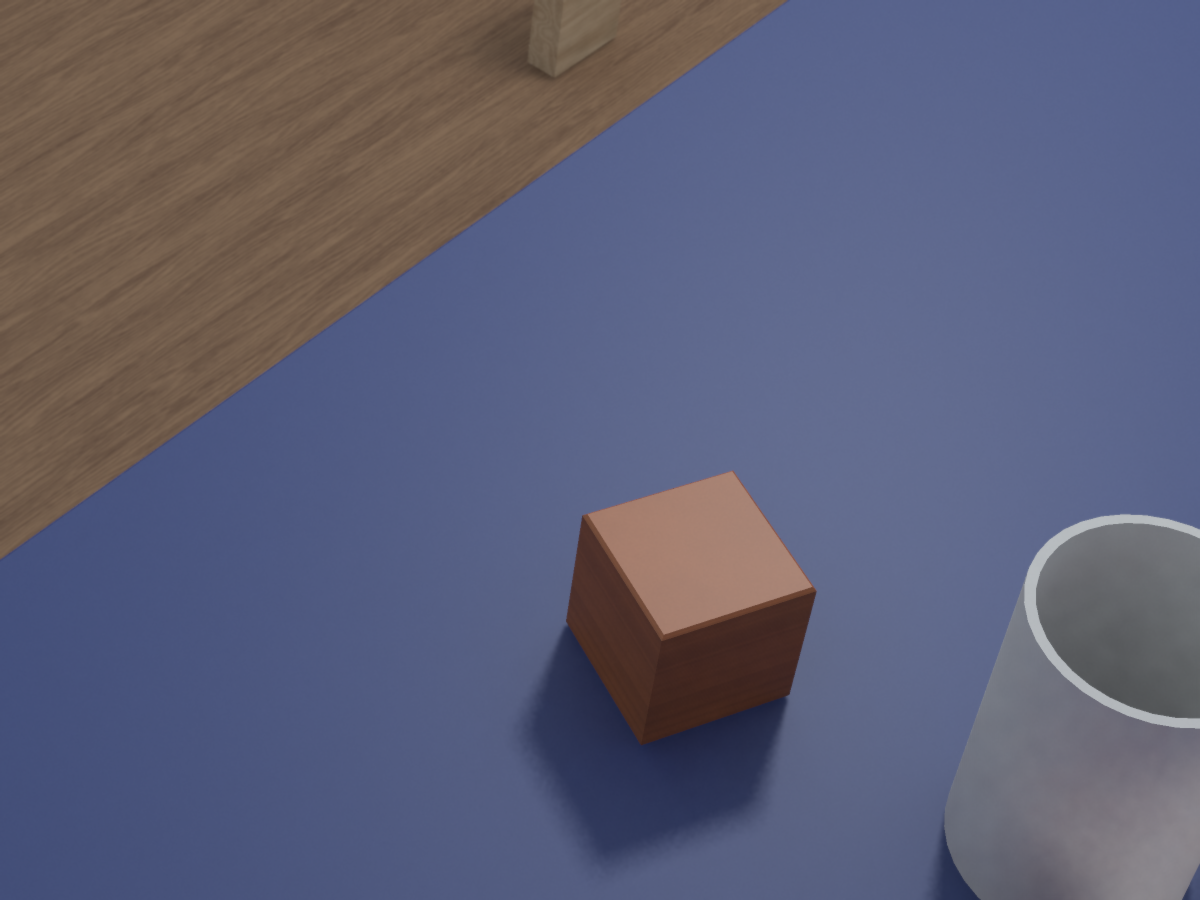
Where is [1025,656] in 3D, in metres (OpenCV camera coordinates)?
(0.107, 0.052, 0.625)

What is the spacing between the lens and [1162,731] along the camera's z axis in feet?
1.986

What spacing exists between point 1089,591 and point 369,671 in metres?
0.204

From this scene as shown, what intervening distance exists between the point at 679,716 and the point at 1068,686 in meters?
0.130

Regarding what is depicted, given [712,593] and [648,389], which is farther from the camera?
[648,389]

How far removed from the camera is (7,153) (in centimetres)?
218.3

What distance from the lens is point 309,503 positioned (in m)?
0.753

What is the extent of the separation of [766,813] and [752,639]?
4.9 cm

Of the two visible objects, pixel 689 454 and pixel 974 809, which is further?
pixel 689 454

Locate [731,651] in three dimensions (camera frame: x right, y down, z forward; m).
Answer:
(0.036, 0.056, 0.689)

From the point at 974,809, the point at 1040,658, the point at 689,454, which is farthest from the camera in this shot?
the point at 689,454

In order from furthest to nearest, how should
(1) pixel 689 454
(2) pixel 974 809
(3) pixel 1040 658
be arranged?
(1) pixel 689 454, (2) pixel 974 809, (3) pixel 1040 658

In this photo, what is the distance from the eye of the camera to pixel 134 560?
731mm

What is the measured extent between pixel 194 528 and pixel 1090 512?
0.917 feet

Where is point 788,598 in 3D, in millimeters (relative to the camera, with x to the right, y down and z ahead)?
(52, 41, 684)

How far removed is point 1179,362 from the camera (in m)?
0.840

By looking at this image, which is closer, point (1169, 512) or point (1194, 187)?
point (1169, 512)

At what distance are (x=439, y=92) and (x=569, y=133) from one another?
12.9 cm

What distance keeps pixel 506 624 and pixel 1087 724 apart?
7.41 inches

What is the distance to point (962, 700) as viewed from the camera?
2.388 ft

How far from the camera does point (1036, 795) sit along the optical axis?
641 millimetres

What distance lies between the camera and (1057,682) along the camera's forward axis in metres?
0.614

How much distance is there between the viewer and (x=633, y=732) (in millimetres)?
705
